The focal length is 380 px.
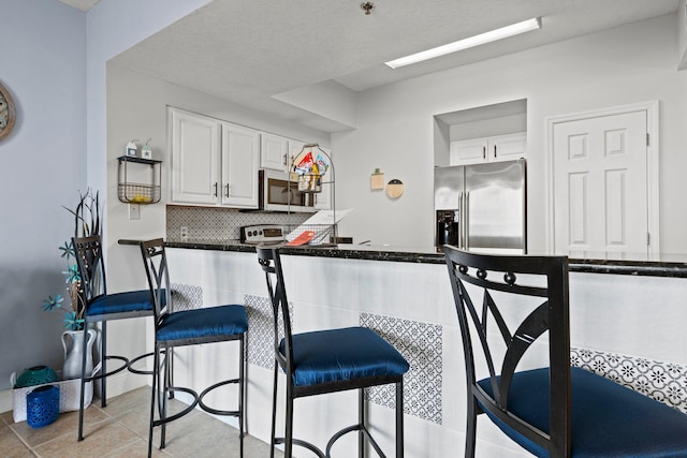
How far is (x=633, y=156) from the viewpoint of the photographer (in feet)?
10.1

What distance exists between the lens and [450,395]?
4.78ft

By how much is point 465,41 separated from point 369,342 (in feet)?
9.86

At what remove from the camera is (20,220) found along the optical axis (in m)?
2.55

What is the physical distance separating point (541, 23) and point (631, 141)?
47.4 inches

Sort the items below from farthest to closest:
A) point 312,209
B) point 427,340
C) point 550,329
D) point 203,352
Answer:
point 312,209 → point 203,352 → point 427,340 → point 550,329

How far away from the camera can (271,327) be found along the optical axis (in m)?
2.08

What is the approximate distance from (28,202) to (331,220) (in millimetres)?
2124

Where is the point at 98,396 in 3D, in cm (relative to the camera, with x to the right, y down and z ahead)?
(-171, 117, 263)

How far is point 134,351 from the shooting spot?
2789 millimetres

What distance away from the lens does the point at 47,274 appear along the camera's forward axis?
268cm

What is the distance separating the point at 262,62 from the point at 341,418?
94.9 inches

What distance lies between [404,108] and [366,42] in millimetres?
1876

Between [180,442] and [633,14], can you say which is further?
[633,14]

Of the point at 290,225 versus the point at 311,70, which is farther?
the point at 290,225

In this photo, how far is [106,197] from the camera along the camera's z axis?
2.65 metres

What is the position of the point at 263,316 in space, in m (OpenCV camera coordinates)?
(-0.45, 0.49, 2.11)

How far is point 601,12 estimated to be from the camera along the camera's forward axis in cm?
289

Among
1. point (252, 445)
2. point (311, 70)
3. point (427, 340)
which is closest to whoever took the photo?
point (427, 340)

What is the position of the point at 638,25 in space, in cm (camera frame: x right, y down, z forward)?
(236, -163, 302)

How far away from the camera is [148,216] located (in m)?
2.88

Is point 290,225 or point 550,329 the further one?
point 290,225

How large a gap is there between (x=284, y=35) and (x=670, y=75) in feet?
9.65
